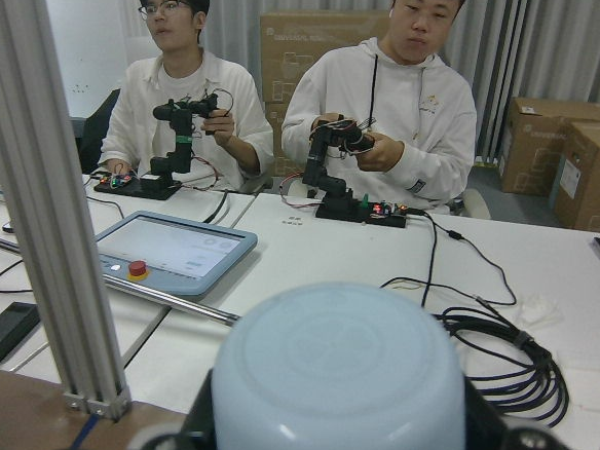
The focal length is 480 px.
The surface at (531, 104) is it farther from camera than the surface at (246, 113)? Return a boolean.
True
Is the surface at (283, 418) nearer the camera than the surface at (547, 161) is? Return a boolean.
True
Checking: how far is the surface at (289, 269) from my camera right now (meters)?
About 0.89 m.
